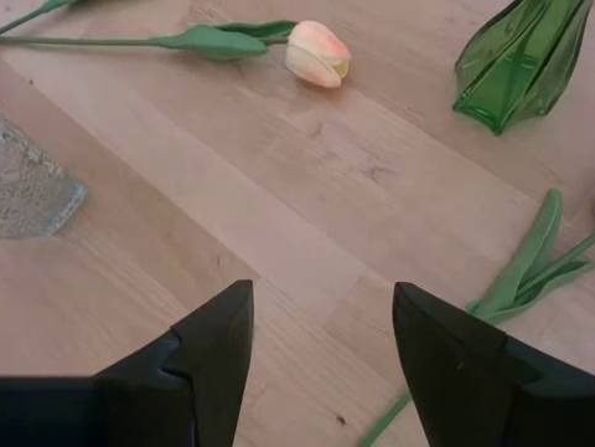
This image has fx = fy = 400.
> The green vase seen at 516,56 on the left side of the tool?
no
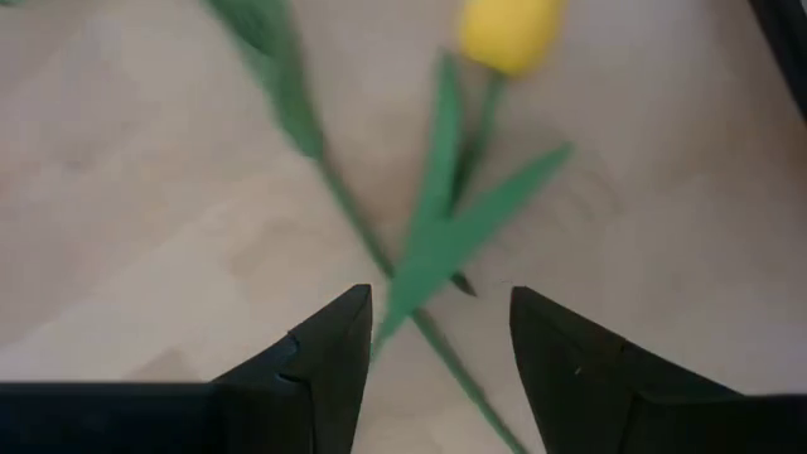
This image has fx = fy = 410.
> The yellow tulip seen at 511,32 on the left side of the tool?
no
